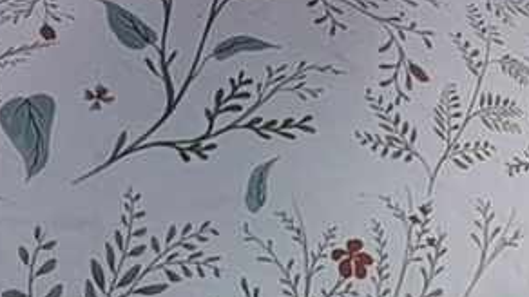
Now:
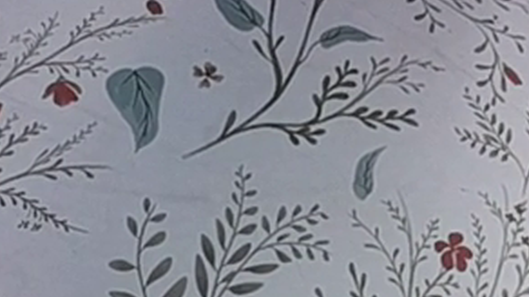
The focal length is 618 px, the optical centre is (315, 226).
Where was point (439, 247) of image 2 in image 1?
[336, 255]
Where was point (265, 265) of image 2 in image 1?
[155, 286]
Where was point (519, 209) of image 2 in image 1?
[423, 210]
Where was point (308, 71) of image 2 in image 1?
[201, 85]
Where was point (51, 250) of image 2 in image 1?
out of view
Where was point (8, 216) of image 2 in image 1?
out of view
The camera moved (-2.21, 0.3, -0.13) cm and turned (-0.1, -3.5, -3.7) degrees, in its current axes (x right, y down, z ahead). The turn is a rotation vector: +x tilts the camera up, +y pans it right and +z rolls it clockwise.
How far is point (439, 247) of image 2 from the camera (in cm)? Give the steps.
Same point in image 1: (336, 255)
Lens distortion: small
With the camera's turn undone = (336, 255) rotated by (0.1, 3.5, 3.7) degrees = (372, 257)
Parallax in x = 372 - 439 = -67 px
Pixels from centre = 372 - 315 = 57 px
Depth = (focal length · move right - pixels from centre · move ahead) / parallax = (618 · (-2.21) - 57 · (-0.13)) / (-67) = (-1365.78 - (-7.41)) / (-67) = -1358.37 / (-67) = 20.3 cm
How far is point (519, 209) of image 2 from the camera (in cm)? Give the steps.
Same point in image 1: (423, 210)
Lens distortion: too large to triangulate
Depth ≈ 21.8 cm
